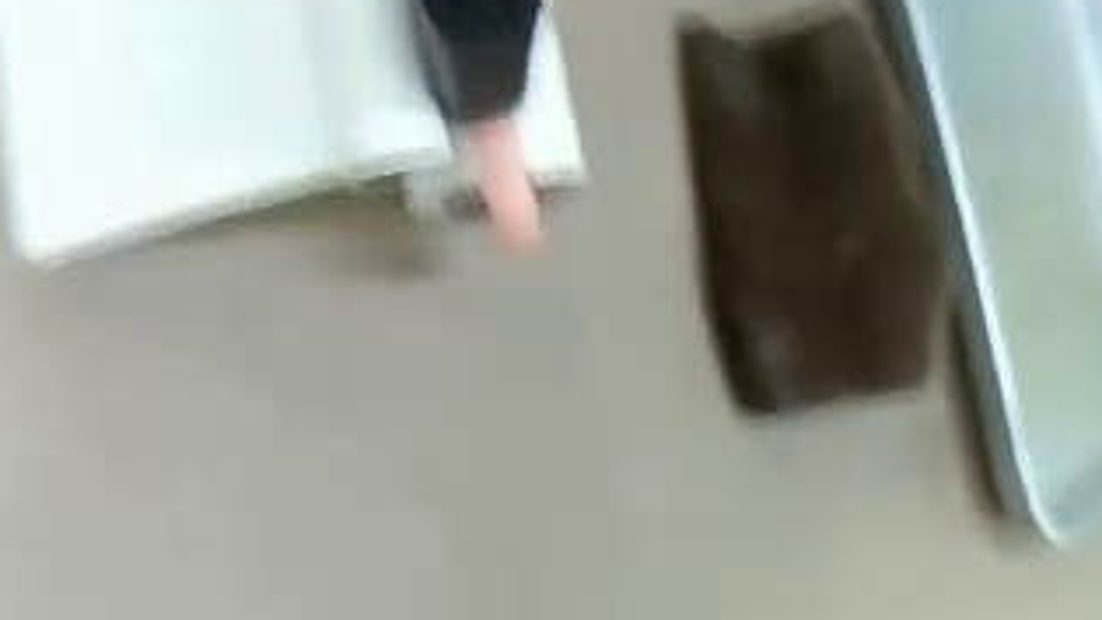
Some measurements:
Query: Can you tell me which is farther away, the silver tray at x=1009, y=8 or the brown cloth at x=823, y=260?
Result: the silver tray
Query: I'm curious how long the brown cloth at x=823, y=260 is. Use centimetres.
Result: around 15.8 cm
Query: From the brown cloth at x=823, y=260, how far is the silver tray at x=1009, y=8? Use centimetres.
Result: around 31.7 cm
